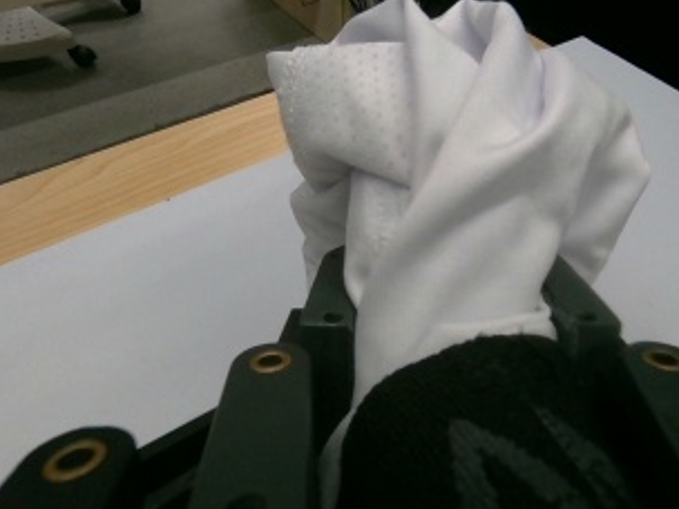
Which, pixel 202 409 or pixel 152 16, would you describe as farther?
pixel 152 16

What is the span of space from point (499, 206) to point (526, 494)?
0.148 ft

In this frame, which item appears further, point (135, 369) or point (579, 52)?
point (579, 52)

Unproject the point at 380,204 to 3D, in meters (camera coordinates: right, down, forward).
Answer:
(0.008, -0.010, 0.092)

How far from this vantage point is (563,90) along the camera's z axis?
80 millimetres

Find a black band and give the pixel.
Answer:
(474,431)

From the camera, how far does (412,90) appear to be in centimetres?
8.6

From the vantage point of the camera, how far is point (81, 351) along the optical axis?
241 millimetres

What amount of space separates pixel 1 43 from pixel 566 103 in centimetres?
173.8

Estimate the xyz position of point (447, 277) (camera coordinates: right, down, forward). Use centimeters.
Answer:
(1.8, 0.4, 8.1)

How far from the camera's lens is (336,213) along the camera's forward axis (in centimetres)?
11.8

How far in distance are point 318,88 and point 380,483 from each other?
0.220ft

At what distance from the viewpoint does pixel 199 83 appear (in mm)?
1485

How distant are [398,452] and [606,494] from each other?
25 millimetres

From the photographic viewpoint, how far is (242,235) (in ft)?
0.940

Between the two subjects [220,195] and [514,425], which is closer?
[514,425]

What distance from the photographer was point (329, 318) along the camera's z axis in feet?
0.281

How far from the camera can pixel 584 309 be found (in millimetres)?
80

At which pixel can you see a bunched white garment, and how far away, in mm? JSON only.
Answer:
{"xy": [474, 177], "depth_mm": 76}
